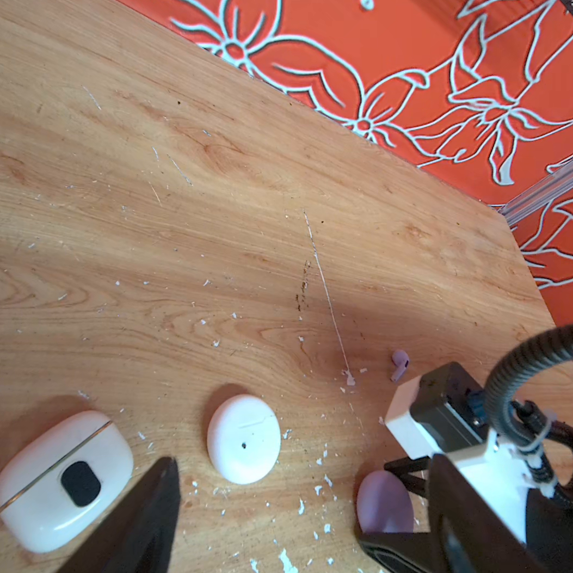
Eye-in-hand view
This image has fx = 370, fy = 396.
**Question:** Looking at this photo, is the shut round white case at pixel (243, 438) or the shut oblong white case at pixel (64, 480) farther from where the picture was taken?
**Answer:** The shut round white case is the more distant one.

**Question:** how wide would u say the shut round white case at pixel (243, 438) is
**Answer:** It measures about 49 millimetres.

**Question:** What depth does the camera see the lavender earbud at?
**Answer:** 370 millimetres.

